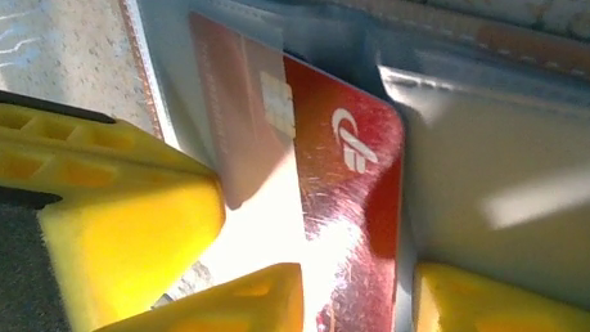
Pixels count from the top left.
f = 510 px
**Question:** What would it take, sideways and vertically, for the arm to point at the red card at pixel <338, 160> (centimetres)? Digits only. Positive means right and down.
**Answer:** (-0.4, -2.6)

**Question:** What depth would a depth sensor at the camera report for the red card at pixel <338, 160> (centimetres)? Digits only.
**Answer:** 8.5

